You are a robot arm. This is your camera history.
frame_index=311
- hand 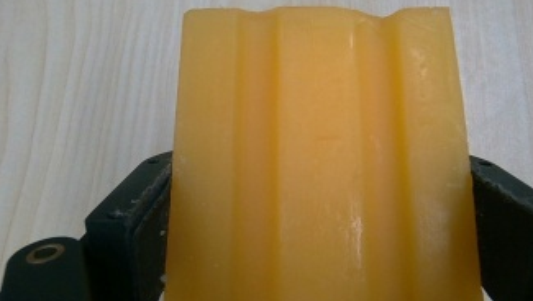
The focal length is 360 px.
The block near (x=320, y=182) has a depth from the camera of 7.6cm.
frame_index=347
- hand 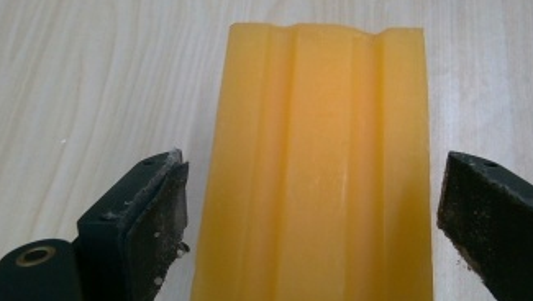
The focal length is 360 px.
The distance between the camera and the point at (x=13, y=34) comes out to 25.2cm.
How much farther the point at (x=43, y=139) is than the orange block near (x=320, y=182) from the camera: 11.5cm.
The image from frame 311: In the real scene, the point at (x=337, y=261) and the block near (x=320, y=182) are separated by 1.7cm, point to point.
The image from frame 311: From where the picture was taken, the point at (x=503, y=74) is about 17.3cm away.
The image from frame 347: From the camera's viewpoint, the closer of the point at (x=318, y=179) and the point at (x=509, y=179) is the point at (x=509, y=179).
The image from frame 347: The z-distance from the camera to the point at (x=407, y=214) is 10.5cm.
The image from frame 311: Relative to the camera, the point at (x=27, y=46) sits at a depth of 19.8cm.
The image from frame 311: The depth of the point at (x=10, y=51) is 19.8cm.
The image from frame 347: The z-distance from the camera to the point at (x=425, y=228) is 10.4cm.
